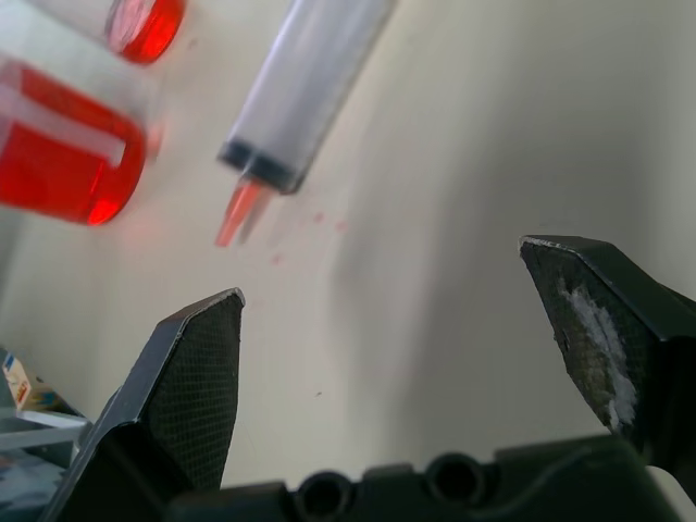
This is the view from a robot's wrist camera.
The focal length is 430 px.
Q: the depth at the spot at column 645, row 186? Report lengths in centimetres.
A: Estimated at 11.3 centimetres.
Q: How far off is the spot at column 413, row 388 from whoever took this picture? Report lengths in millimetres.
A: I'd estimate 130 millimetres.
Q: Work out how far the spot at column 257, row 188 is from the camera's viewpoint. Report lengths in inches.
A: Maybe 7.5 inches.
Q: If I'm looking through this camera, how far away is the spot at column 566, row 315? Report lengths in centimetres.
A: It's about 8.3 centimetres away.
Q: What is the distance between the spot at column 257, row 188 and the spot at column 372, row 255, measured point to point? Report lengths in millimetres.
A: Around 68 millimetres, point to point.
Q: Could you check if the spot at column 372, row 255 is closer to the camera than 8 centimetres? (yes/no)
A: no
